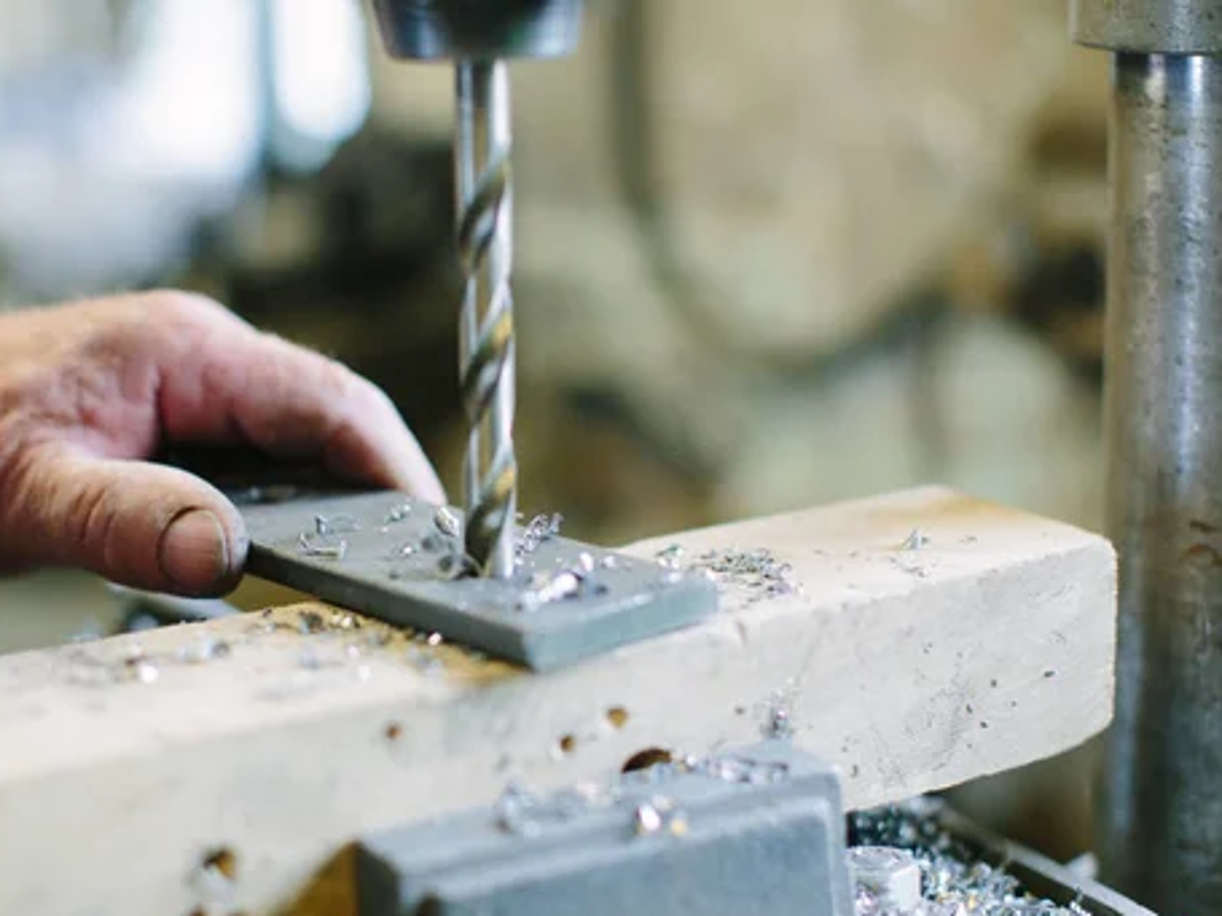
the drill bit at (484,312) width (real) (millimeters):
11
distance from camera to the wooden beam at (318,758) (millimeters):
620
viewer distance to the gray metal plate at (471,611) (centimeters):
65
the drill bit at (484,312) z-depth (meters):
0.67
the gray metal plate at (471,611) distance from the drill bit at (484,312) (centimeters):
7
